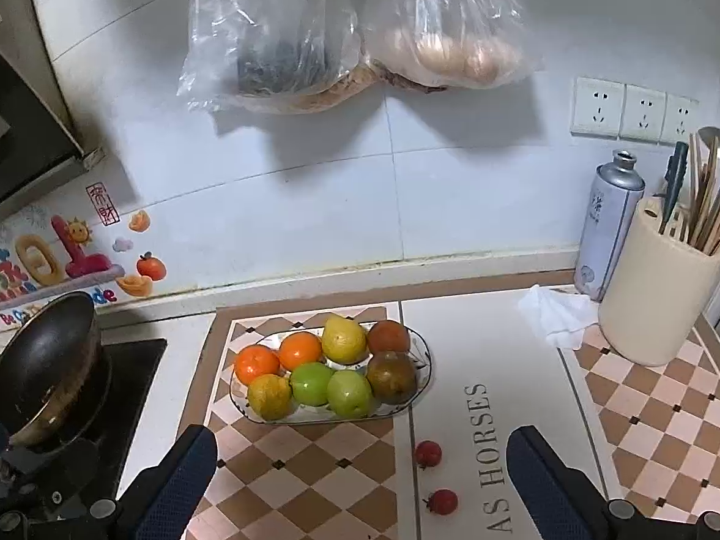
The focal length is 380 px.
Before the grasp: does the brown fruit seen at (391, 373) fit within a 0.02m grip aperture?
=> nope
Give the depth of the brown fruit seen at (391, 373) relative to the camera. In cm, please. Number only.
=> 43.2
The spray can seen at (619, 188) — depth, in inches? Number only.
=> 15.8
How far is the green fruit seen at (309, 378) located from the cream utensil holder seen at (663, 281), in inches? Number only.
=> 18.0
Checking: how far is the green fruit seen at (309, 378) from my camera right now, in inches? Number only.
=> 17.8
